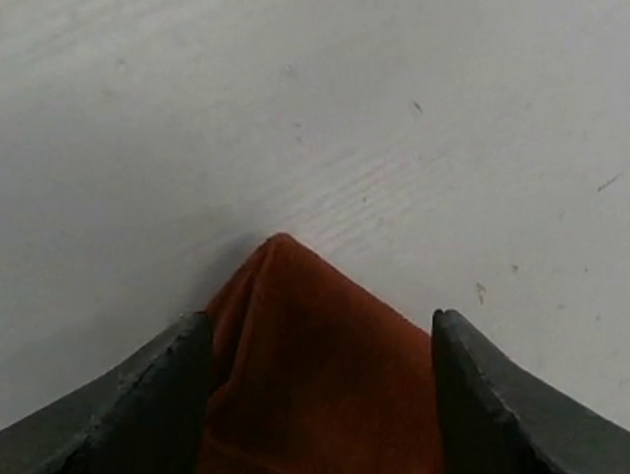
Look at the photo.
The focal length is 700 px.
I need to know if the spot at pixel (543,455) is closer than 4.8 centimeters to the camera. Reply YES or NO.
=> NO.
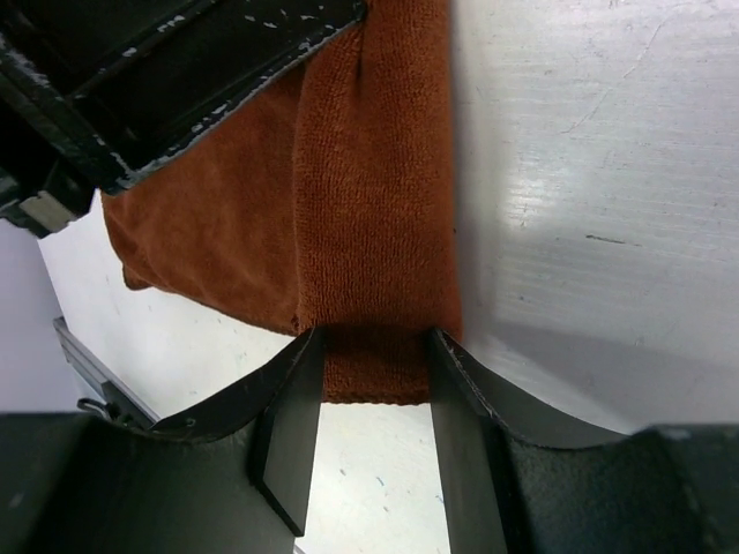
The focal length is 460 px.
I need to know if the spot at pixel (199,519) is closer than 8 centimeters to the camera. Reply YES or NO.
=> YES.
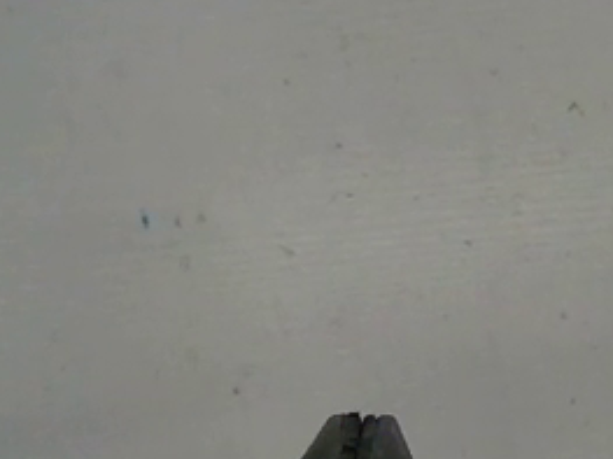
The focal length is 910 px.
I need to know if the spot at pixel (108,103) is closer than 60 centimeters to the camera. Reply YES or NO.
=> YES.
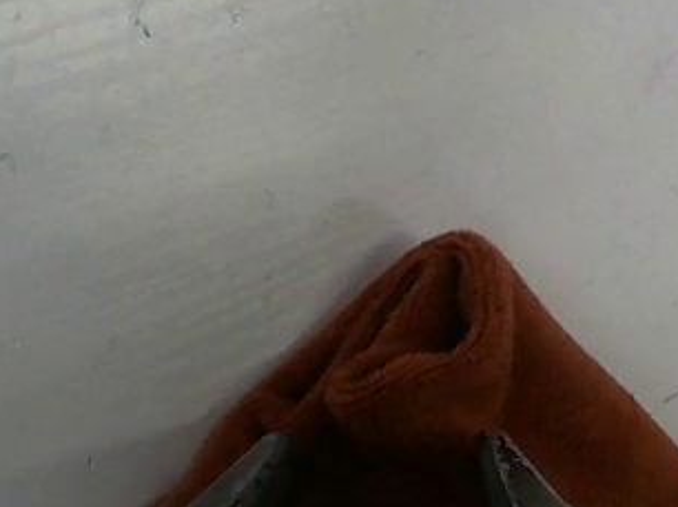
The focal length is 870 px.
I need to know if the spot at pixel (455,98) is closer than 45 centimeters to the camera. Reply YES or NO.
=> YES.
